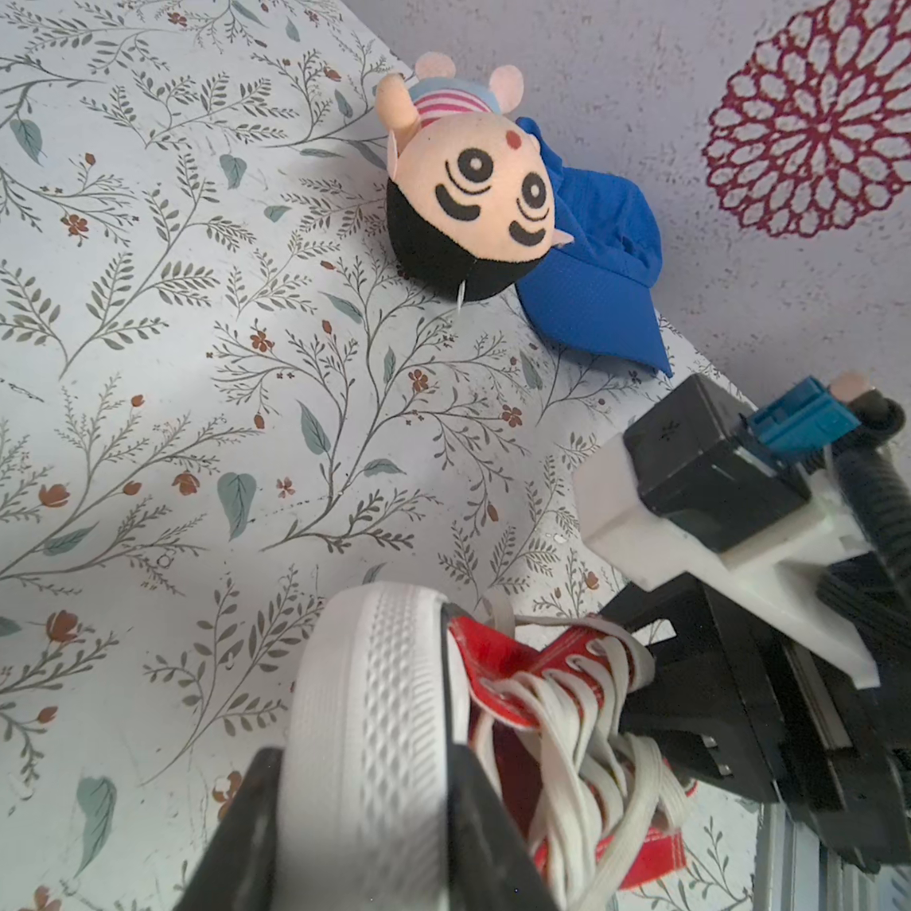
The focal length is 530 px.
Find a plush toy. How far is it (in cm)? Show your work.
Pixel: (471, 196)
Edges: (387, 196), (540, 149)
Span in pixels = sqrt((540 - 387)^2 + (196 - 149)^2) = 160 px
Physical span: about 10.6 cm
Depth = focal length * physical span / span in pixels = 530 * 10.6 / 160 = 35.1 cm
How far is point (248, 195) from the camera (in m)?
0.345
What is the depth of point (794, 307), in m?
0.545
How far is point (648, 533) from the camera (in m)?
0.130
